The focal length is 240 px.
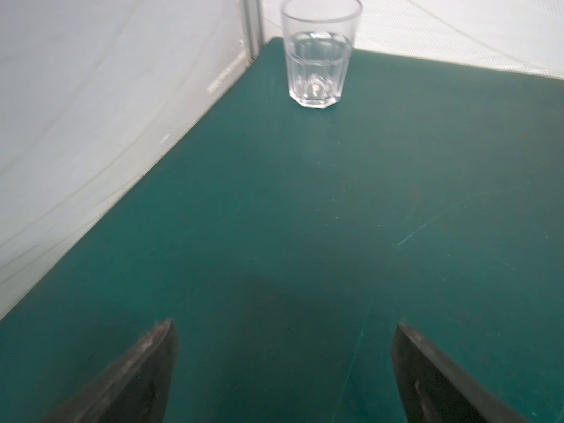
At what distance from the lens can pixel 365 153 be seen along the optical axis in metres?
0.237

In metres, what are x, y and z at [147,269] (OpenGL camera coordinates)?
(-0.102, -0.041, -0.182)

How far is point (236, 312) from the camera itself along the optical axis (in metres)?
0.161

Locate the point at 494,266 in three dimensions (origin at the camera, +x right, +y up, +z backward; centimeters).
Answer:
(15.2, -3.7, -16.6)

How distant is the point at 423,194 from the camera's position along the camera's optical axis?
0.205 m

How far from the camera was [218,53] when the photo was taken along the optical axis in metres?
0.370

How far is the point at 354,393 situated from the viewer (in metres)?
0.133

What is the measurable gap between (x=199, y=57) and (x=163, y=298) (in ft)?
1.046

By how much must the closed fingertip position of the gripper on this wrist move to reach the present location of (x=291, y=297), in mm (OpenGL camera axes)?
(5, -7, -68)

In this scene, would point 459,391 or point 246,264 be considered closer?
point 459,391

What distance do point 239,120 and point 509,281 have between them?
282mm

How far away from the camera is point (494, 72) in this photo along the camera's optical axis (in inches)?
12.09

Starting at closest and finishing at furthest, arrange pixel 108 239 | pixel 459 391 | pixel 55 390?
1. pixel 459 391
2. pixel 55 390
3. pixel 108 239

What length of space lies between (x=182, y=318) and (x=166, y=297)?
0.066 feet

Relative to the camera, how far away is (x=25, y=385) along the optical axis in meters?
0.146

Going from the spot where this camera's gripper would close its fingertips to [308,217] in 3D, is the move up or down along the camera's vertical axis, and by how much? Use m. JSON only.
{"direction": "up", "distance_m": 0.044}

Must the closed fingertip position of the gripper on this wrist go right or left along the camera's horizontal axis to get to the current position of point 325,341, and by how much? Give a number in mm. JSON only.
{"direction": "right", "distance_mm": 25}

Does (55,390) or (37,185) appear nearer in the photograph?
(55,390)

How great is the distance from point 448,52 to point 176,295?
0.418 metres

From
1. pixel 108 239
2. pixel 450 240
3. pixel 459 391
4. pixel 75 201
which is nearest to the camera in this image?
pixel 459 391

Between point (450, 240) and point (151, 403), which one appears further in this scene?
point (450, 240)

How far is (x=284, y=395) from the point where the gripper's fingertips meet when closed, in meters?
0.062

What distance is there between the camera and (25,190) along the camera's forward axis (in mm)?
210

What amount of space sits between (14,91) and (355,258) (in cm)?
29.7

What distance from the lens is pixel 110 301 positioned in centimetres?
17.1

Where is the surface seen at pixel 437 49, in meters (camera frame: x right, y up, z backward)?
(0.212, 0.206, -0.311)

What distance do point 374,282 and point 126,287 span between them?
0.178 m
